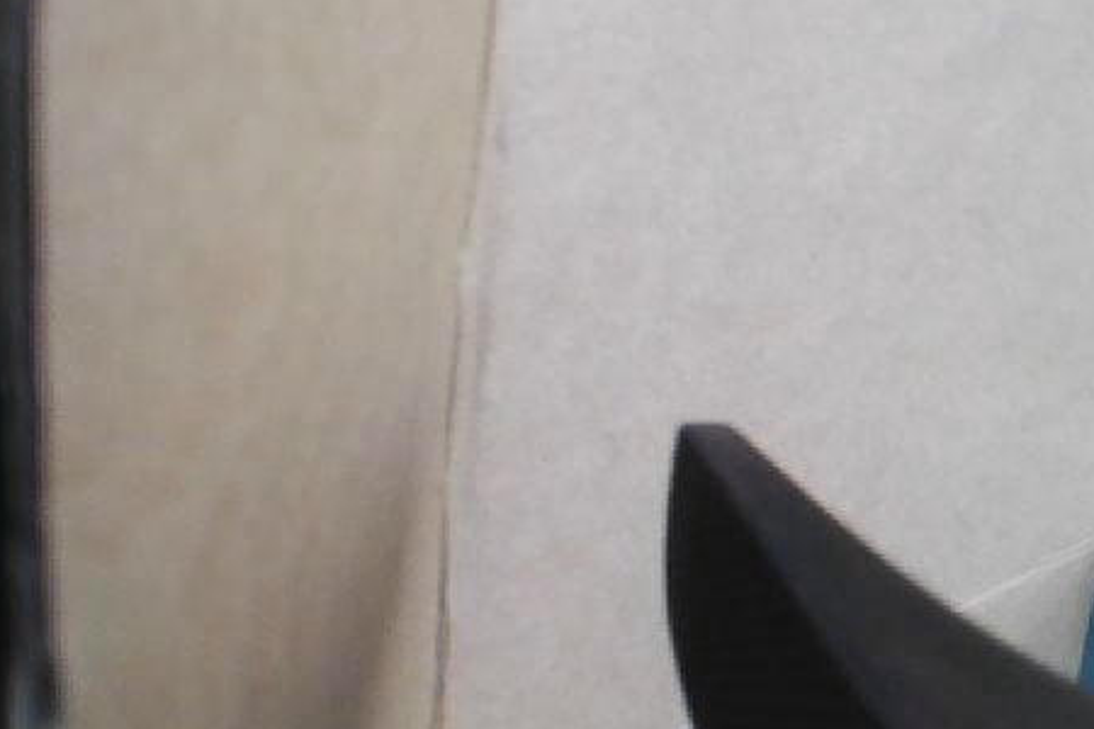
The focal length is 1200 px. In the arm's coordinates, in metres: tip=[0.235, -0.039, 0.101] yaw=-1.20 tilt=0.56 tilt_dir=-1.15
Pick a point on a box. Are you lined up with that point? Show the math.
Box: at (827, 49)
Where the gripper would land: (316, 412)
Offset right in the image ≈ 0.086 m
Offset up in the image ≈ 0.031 m
Image right, in the arm's axes = (cos(yaw), sin(yaw)) = (cos(-1.20), sin(-1.20)) = (0.362, -0.932)
Image up, in the arm's axes = (-sin(yaw), cos(yaw)) = (0.932, 0.362)
Move = offset right × image right + offset up × image up = 0.086 × (0.362, -0.932) + 0.031 × (0.932, 0.362) = (0.060, -0.069) m
Goal = tip + move = (0.235, -0.039) + (0.060, -0.069) = (0.295, -0.108) m
Distance to move = √(0.060² + (-0.069)²) = 0.091 m
Lined up (within 0.02 m)? 0.091 ≥ 0.02, so no
